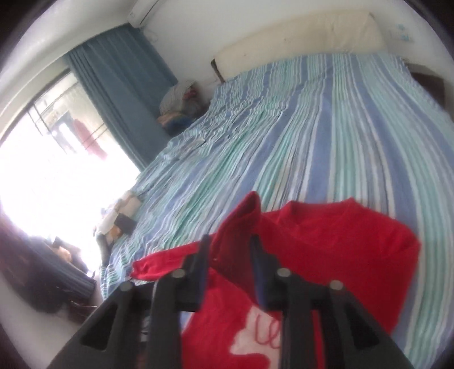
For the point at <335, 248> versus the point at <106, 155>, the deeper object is the point at <106, 155>.
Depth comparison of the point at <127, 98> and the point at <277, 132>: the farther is the point at <127, 98>.
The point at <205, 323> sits 25.9 cm from the camera.
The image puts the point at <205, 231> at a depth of 43.6 cm.
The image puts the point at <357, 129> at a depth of 38.0 cm.
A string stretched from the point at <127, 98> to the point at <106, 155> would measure 95.5 cm.
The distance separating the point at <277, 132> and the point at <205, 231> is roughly 43.6 cm.
